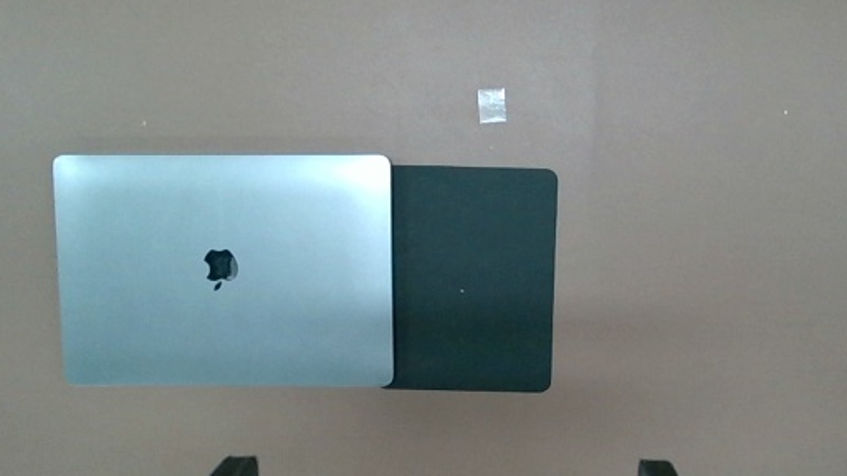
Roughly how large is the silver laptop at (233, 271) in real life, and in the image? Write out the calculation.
True span ≈ 30.4 cm
Endpoints: (58, 271), (391, 271)
Span in the image = 391 - 58 = 333 px
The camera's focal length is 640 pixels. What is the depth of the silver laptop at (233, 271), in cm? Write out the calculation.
Depth = focal length × true span / span in the image = 640 × 30.4 / 333 = 58.4 cm
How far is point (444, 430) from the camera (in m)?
0.599
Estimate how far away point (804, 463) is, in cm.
60.2
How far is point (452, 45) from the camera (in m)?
0.568
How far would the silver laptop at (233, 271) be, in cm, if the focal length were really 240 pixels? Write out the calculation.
Depth = focal length × true span / span in the image = 240 × 30.4 / 333 = 21.9 cm
